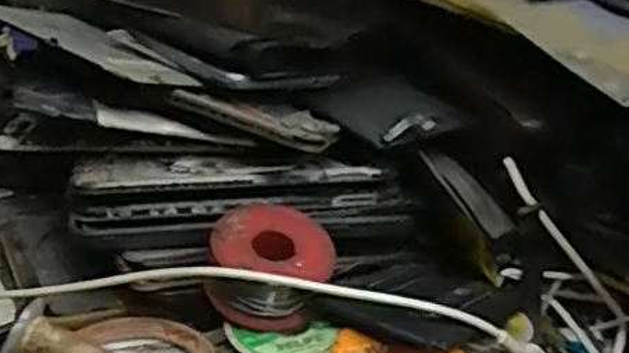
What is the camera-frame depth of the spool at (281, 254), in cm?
35.0
